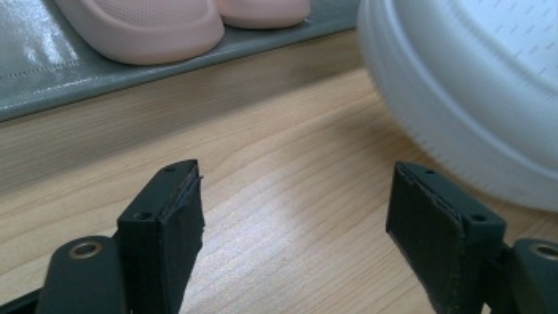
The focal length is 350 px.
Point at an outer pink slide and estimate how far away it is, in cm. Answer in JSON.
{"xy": [144, 32], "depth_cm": 19.3}
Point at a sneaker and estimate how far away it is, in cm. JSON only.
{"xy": [491, 67], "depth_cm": 16.6}
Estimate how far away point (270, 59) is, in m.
0.259
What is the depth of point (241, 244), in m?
0.176
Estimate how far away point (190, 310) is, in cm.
15.3
